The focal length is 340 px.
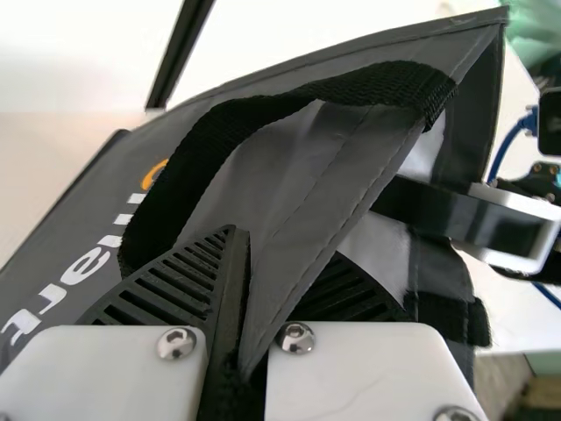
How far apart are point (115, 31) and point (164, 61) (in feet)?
0.295

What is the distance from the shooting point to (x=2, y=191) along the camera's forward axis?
0.439m

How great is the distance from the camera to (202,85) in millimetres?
601

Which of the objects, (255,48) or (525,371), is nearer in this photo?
(255,48)

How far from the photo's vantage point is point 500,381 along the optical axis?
189.2 cm

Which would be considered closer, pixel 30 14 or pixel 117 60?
pixel 30 14

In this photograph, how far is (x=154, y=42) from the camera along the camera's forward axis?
47.8cm

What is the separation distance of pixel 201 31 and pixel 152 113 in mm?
182

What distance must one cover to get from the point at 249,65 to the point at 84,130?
295mm

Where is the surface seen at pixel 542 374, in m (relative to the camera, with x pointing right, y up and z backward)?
(1.574, -1.016, -2.041)

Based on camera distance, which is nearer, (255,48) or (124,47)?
(124,47)

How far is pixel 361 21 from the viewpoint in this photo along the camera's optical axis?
64.1cm

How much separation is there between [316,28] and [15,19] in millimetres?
435

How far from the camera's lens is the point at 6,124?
47.3 centimetres

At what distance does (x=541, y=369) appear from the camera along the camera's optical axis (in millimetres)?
2038

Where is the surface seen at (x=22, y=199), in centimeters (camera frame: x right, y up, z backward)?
(-34.2, 0.7, -44.8)

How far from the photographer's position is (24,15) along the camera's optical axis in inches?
14.59

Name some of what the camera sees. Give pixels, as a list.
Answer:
- black webbing handle (175, 192)
